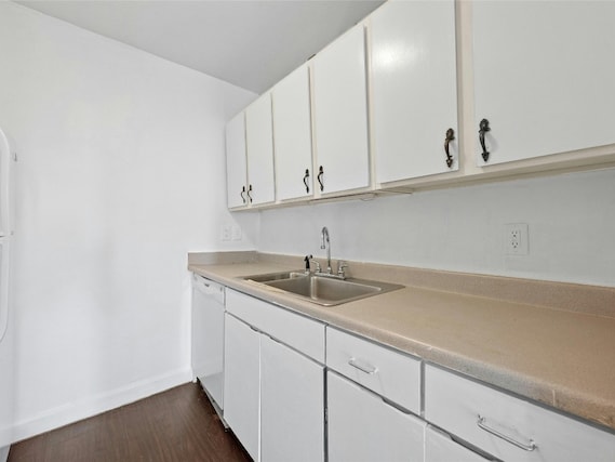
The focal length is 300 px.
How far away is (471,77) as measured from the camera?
958mm

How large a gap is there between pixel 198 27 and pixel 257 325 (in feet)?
6.00

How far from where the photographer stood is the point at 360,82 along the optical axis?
1301 millimetres

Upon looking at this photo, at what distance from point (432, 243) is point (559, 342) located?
2.28 feet

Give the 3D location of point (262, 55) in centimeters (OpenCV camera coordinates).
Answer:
(-33, -126, 215)

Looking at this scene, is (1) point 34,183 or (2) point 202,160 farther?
(2) point 202,160

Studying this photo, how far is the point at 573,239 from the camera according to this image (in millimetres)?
995

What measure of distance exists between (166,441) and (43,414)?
78 centimetres

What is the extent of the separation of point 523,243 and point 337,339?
0.78 metres

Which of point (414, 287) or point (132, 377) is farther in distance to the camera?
point (132, 377)

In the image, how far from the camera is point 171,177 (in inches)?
89.2

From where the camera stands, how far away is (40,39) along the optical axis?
1.78 meters

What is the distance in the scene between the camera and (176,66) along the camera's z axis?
2.29 meters

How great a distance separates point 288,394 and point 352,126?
1165mm

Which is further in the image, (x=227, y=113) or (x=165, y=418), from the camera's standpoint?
(x=227, y=113)

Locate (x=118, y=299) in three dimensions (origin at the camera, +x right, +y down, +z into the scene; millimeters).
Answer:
(-1277, 459, 2028)

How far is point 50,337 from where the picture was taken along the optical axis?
1.80 metres

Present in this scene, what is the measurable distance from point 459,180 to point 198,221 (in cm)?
193

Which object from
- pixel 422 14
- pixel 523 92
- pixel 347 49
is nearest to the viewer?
pixel 523 92

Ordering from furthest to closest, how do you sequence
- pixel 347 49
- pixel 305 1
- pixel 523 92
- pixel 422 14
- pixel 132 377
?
pixel 132 377, pixel 305 1, pixel 347 49, pixel 422 14, pixel 523 92

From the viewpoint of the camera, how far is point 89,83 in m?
1.94

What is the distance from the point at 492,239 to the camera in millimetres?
1193

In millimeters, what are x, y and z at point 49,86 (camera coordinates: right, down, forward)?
(-1547, -868, 1803)
